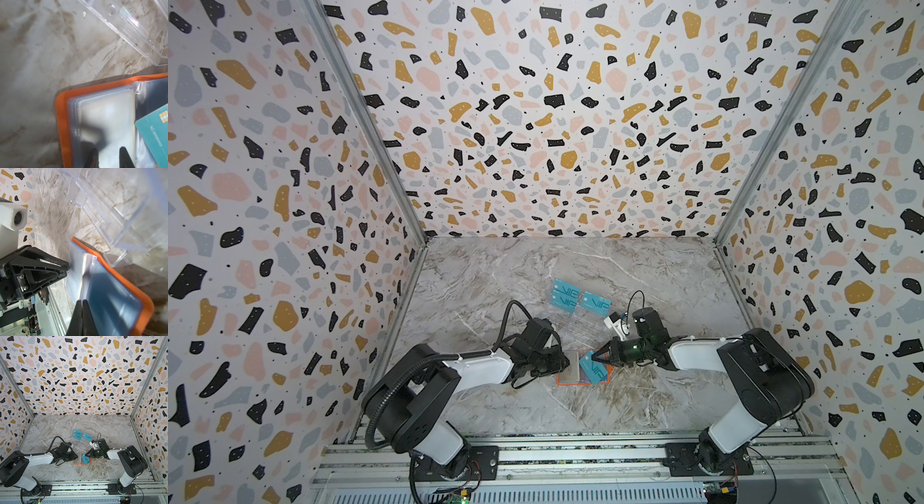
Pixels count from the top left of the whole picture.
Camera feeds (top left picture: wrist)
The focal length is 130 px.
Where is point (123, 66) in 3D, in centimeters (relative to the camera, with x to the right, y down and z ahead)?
(3.7, -1.5, 11.3)

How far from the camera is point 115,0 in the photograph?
0.326 ft

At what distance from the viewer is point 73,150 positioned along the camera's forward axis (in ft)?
0.309

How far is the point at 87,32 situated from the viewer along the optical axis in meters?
0.093

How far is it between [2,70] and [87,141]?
68mm

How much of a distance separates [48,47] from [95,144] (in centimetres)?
7.3

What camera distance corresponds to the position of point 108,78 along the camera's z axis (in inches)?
4.21

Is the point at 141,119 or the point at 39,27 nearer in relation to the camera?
the point at 39,27

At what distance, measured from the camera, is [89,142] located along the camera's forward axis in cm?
9.7

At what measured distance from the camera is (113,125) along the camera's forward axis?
10.4cm

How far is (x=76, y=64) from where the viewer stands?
0.305 ft

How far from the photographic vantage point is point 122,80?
10.9cm

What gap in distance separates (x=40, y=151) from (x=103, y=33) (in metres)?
0.090

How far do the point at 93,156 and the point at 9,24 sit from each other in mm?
86

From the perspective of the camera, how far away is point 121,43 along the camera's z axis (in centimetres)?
10.8

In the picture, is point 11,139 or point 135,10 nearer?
point 11,139

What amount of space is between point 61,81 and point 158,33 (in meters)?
0.117

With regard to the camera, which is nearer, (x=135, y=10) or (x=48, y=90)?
(x=48, y=90)

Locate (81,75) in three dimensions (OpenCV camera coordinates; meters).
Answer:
(-0.001, -0.006, 0.096)

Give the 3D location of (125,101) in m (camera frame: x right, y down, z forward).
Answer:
(0.037, 0.015, 0.106)

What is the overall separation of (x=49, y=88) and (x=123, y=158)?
0.063 m
